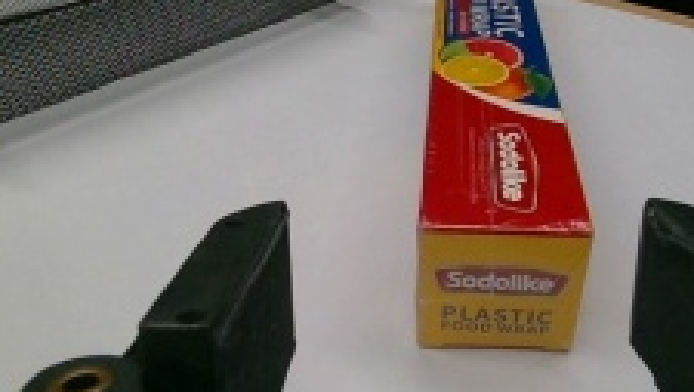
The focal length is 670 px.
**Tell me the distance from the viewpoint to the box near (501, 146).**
about 0.235 meters

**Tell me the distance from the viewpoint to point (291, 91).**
about 0.401 meters

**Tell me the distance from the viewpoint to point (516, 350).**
about 0.234 meters

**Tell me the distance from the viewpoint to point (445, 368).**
about 0.230 meters

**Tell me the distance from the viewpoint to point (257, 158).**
about 0.341 meters

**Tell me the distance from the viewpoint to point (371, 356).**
about 0.236 meters

